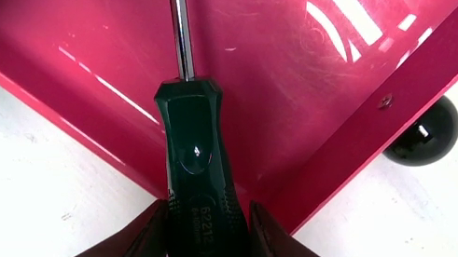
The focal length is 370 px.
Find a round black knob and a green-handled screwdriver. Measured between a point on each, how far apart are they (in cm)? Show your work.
Round black knob: at (431, 137), depth ≈ 13.4 cm
Green-handled screwdriver: at (207, 241), depth ≈ 12.6 cm
Offset in the image plane ≈ 9.0 cm
Depth offset = 13.4 − 12.6 = 0.8 cm
Straight-line distance = √(offset in the image plane² + depth offset²) = √(9.0² + 0.8²) = 9.0 cm
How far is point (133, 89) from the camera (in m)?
0.168
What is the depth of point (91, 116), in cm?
16.1
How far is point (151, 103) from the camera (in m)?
0.170
